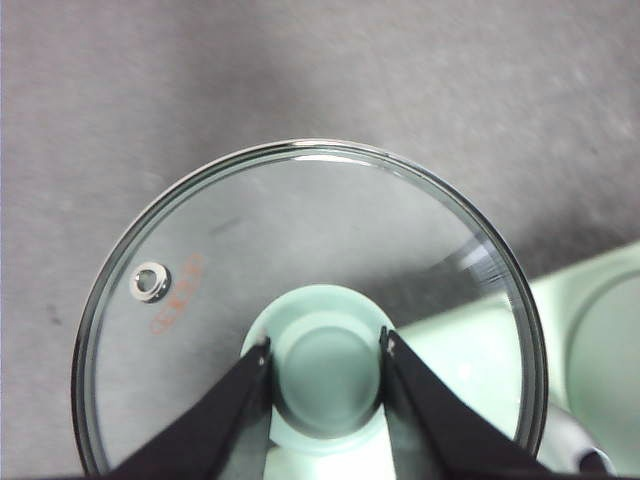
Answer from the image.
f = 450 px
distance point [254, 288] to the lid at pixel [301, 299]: 0.235 m
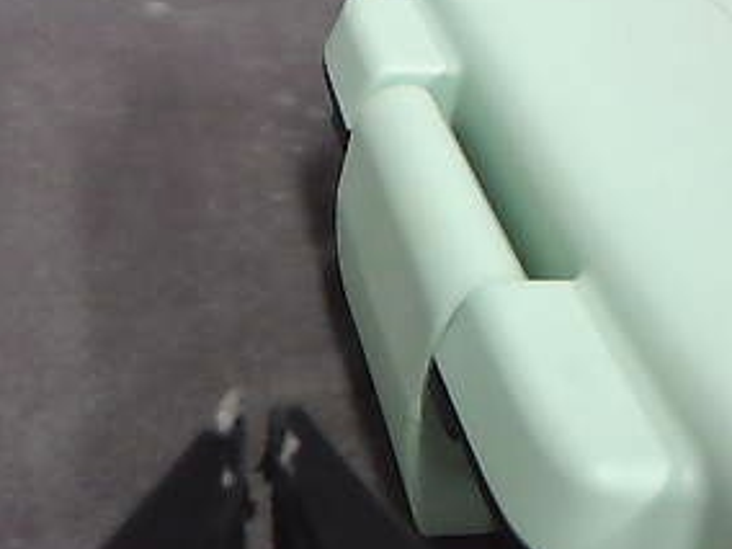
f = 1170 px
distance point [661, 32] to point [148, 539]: 0.227 m
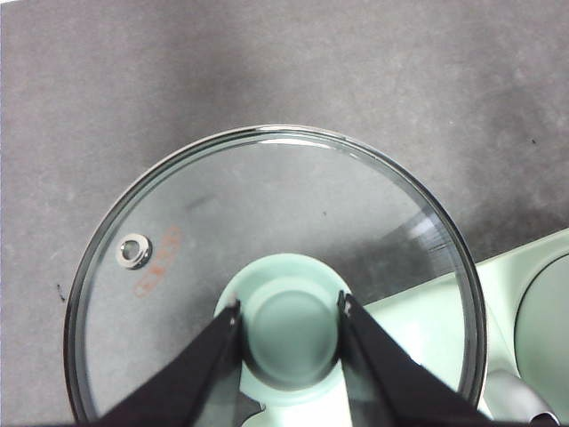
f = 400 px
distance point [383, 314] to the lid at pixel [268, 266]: 0.182 m
